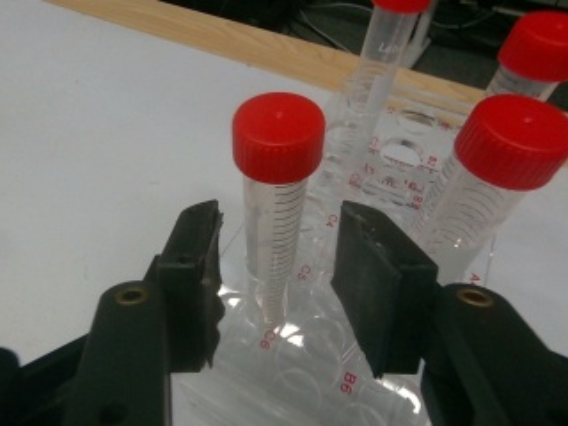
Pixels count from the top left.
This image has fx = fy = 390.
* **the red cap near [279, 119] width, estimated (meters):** 0.019
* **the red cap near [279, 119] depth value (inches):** 3.3
